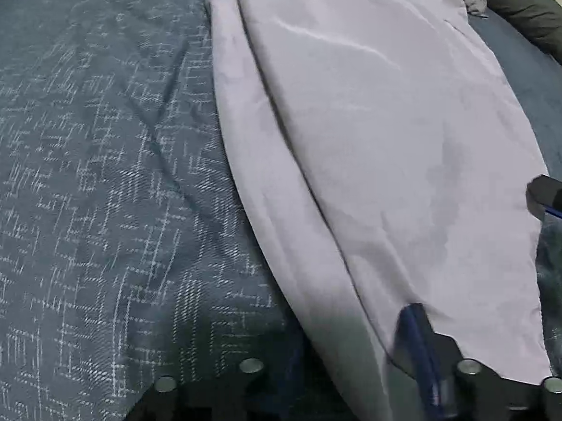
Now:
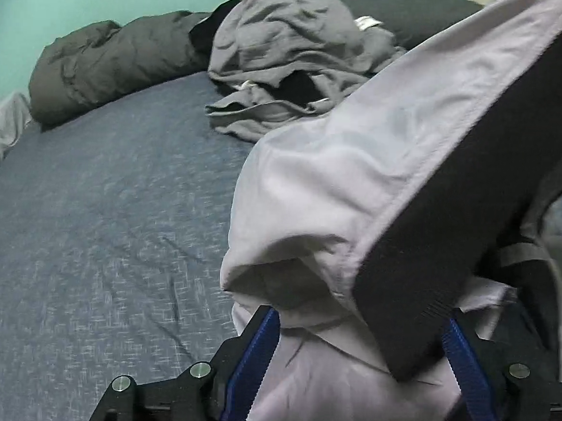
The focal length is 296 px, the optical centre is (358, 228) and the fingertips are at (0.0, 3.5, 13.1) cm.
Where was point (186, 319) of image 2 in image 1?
[180, 104]
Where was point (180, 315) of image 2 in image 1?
[173, 97]
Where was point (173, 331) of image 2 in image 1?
[154, 118]
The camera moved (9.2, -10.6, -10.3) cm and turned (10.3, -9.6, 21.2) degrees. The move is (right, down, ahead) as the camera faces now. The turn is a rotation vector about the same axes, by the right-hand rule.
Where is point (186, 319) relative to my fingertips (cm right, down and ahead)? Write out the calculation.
Match in image 1: (180, 104)
Lens distortion: too large to triangulate
Estimated depth ≈ 27.1 cm
Right of the camera ≈ -18.8 cm
Down from the camera ≈ 9.9 cm
From the fingertips = (right, down, depth) - fingertips = (-18.8, 9.9, 27.1) - (0.0, 3.5, 13.1) = (-18.8, 6.4, 14.0) cm
Is that point where the fingertips would close? no
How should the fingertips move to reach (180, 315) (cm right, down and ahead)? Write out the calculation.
Match in image 1: (173, 97)
Lens distortion: too large to triangulate
Estimated depth ≈ 27.2 cm
Right of the camera ≈ -19.5 cm
Down from the camera ≈ 9.5 cm
From the fingertips = (right, down, depth) - fingertips = (-19.5, 9.5, 27.2) - (0.0, 3.5, 13.1) = (-19.5, 6.0, 14.1) cm
Is that point where the fingertips would close? no
